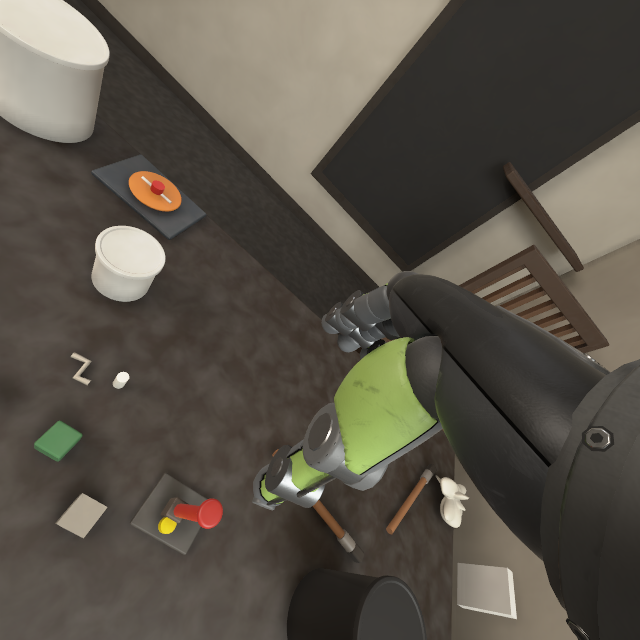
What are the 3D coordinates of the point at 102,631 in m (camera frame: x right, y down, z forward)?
(-0.250, 0.358, 0.356)

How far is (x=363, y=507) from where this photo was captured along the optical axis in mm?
651

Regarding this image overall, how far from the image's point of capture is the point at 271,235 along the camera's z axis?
206.0 centimetres

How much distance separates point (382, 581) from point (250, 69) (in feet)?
7.78

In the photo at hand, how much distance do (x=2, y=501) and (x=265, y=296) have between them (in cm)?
51.8

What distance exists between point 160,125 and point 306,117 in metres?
0.88

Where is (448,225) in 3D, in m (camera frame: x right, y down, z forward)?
(0.805, -0.592, 1.938)

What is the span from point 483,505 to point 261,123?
8.066 ft

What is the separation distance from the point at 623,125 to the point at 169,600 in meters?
2.26

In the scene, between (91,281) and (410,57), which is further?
(410,57)

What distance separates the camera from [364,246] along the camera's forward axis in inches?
91.19

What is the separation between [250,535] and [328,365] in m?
0.38

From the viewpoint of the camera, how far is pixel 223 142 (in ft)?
7.08

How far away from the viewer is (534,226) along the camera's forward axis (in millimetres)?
1863

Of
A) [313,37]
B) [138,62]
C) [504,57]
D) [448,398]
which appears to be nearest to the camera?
[448,398]

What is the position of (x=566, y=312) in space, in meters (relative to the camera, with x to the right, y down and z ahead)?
(0.942, -0.029, 1.183)

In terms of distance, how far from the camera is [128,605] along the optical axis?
37.7 centimetres

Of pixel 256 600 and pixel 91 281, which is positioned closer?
pixel 256 600

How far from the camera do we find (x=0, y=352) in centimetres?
40.3

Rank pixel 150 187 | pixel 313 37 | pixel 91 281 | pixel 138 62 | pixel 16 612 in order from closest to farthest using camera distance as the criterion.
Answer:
pixel 16 612
pixel 91 281
pixel 150 187
pixel 313 37
pixel 138 62

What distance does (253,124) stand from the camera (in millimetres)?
2025

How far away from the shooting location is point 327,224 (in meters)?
2.30

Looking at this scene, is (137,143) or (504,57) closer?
(504,57)
